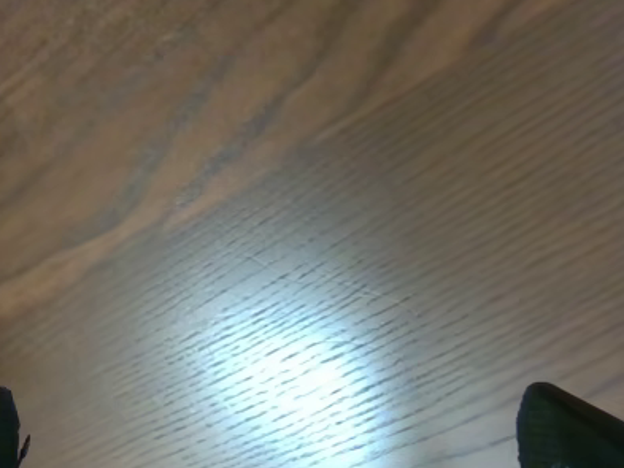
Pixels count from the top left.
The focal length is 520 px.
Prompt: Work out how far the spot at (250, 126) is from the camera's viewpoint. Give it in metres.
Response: It's about 0.205 m away.

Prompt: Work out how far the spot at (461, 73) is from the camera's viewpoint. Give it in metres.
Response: It's about 0.195 m away.

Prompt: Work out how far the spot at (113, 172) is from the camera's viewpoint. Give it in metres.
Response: It's about 0.214 m away.

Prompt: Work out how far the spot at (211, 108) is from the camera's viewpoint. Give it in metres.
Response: It's about 0.203 m away.

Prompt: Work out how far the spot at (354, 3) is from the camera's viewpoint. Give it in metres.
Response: It's about 0.188 m away.

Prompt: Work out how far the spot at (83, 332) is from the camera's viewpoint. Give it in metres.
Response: It's about 0.242 m away.

